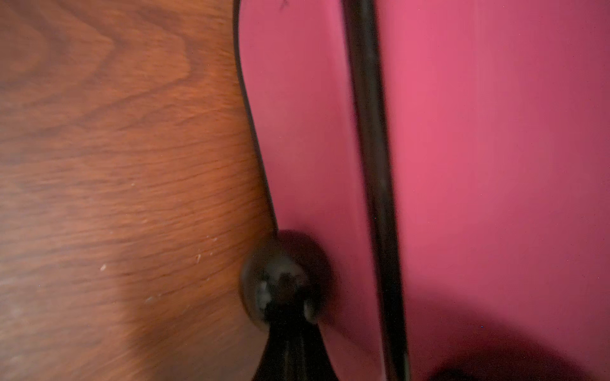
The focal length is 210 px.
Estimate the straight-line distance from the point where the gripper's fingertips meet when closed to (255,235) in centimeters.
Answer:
3.7

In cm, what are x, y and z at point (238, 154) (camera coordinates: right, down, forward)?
(-2.5, -1.3, 8.8)

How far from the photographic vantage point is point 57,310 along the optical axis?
0.209 ft

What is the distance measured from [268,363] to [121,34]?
0.332 feet

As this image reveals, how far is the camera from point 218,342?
0.093m

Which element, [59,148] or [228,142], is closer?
[59,148]

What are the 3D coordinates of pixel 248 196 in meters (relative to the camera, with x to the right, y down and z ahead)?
(-0.022, 0.003, 0.093)

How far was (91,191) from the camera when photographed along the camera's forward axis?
2.55 inches

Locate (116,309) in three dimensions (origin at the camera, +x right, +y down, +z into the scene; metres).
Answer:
(-0.061, 0.038, 0.071)

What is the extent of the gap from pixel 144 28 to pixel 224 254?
0.078m

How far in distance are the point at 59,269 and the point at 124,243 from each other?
1.6 centimetres

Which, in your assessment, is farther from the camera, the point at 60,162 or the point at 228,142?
the point at 228,142

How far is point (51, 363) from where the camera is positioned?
0.064 metres

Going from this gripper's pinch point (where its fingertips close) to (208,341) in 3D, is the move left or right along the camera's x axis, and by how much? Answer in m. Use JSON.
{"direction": "left", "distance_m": 0.038}

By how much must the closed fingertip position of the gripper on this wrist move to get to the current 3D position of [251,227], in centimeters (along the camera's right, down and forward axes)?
(-2.2, -3.5, 0.0)

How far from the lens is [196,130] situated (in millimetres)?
79

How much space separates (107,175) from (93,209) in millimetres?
11

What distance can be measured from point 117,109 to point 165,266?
5.1cm

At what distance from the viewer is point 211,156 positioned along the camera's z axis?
3.24 inches

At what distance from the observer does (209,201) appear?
0.275 ft

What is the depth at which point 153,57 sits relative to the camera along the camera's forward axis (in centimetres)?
7.0

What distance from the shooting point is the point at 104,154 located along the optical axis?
0.066m
